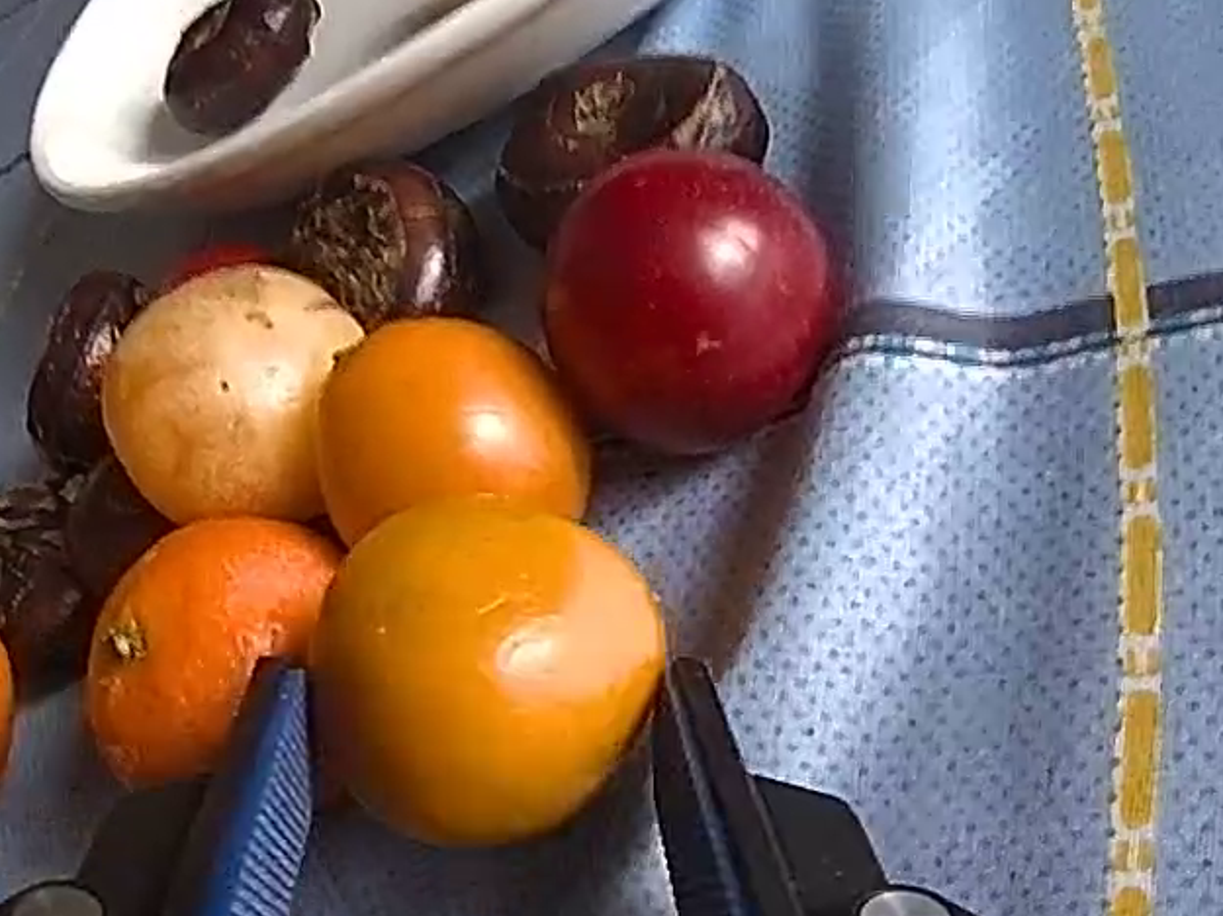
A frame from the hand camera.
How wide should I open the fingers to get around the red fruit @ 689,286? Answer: 0.037 m
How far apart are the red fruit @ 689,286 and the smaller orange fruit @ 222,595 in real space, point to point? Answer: 0.070 m
